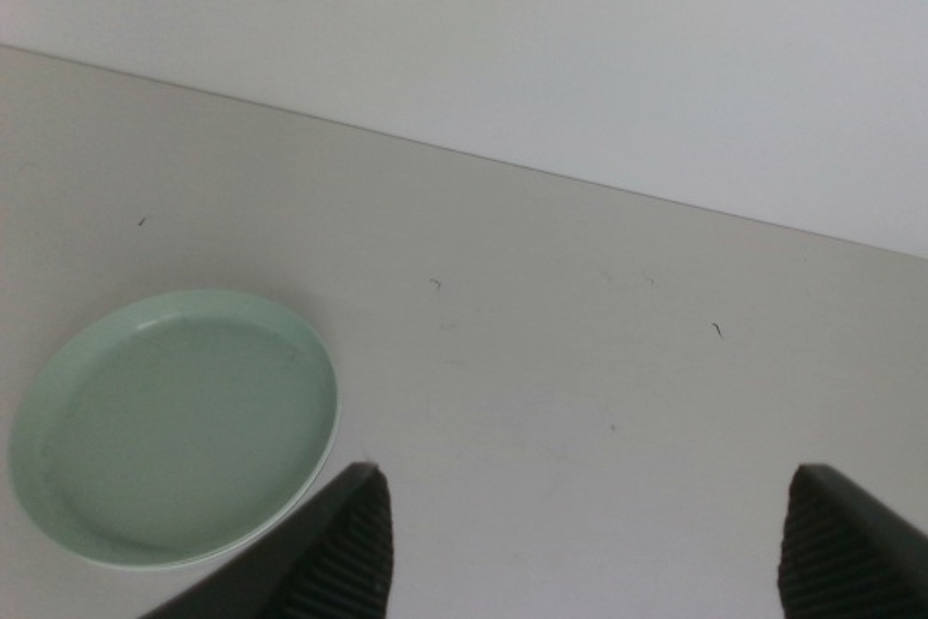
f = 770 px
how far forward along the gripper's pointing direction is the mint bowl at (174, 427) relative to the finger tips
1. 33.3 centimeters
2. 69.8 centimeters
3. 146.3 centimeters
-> 1
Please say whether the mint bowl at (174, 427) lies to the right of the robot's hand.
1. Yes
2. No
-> 2
